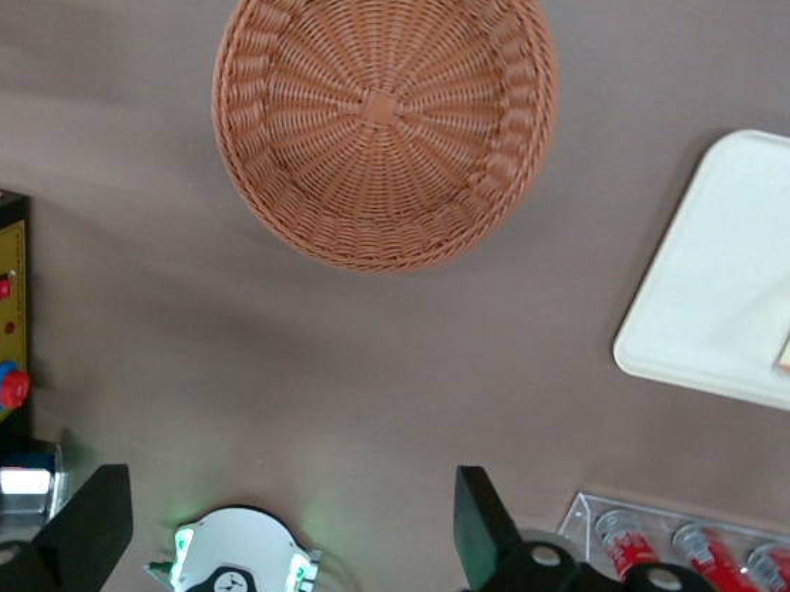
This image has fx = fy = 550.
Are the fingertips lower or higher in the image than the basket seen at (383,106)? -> lower
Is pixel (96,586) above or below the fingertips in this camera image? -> below
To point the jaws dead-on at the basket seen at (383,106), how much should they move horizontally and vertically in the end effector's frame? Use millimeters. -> 57 millimeters right, then 170 millimeters up
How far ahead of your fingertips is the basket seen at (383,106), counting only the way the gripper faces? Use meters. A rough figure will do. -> 0.38 meters
